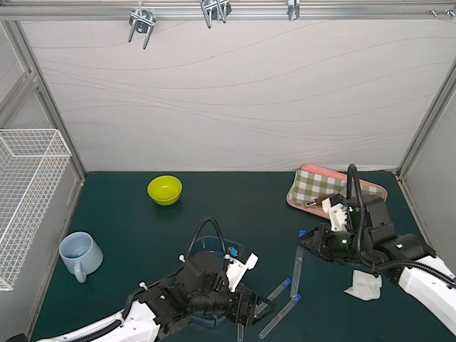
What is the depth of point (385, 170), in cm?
127.3
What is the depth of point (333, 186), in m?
1.193
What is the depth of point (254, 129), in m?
1.154
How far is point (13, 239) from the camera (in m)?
0.612
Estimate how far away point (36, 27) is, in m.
0.876
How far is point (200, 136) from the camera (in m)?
1.153
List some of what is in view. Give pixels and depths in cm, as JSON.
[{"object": "yellow-green plastic bowl", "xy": [163, 190], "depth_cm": 114.6}, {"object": "metal clamp hook", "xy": [214, 7], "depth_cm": 78.4}, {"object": "metal U-bolt hook", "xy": [142, 20], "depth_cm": 80.8}, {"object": "small metal ring hook", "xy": [293, 11], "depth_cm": 79.4}]
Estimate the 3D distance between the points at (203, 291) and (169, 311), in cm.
7.3
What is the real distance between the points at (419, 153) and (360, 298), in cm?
58.8
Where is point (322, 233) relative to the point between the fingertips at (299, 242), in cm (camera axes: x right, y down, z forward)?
2.4, -3.0, -10.5
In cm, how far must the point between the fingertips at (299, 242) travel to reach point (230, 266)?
19.8
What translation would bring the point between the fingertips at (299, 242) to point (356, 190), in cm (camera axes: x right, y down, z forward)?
6.3, -11.6, -19.2
